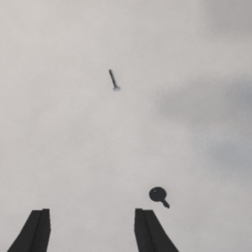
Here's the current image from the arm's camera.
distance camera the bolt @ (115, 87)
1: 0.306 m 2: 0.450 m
1
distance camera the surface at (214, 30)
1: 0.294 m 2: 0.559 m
1
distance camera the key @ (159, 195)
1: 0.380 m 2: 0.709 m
1
